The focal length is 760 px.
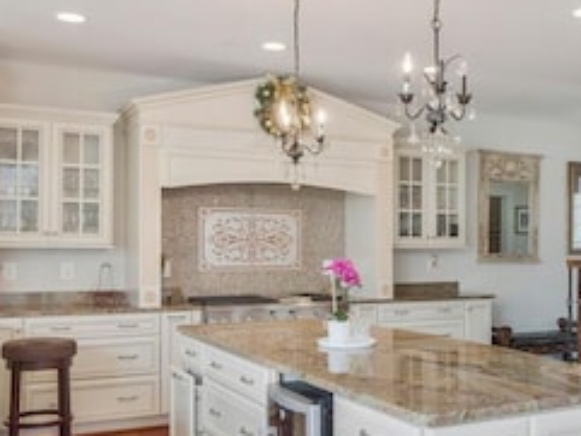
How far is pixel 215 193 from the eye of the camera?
20.4 ft

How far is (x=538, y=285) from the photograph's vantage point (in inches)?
296

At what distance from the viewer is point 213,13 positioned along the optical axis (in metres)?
4.34

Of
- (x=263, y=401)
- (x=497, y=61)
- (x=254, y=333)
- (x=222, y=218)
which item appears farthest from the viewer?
(x=222, y=218)

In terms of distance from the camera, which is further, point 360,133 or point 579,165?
point 579,165

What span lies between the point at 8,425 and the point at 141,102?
2.28m

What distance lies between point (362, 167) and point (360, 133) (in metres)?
0.27

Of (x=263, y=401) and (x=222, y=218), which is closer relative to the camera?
(x=263, y=401)

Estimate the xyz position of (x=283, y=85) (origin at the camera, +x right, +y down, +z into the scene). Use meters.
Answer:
(-0.03, -0.91, 5.23)

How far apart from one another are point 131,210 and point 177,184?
44 centimetres

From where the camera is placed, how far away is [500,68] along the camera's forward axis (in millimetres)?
5453

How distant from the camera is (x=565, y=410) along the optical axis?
212cm

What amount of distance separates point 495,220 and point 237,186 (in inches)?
105

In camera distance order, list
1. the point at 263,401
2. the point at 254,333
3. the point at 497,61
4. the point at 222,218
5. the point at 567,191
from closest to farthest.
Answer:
the point at 263,401 < the point at 254,333 < the point at 497,61 < the point at 222,218 < the point at 567,191

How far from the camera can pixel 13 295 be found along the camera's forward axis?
5.79 m

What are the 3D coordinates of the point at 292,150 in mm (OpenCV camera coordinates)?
(28, -364, 4124)

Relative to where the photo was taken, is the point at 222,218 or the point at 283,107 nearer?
the point at 283,107

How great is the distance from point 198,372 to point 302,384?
4.00 feet

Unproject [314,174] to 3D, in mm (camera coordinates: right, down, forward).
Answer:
(208, -338, 5928)

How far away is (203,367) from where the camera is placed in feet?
12.5

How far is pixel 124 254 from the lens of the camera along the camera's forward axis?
19.7 feet

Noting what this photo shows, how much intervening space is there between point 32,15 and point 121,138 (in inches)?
60.7

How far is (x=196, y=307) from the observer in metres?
5.54
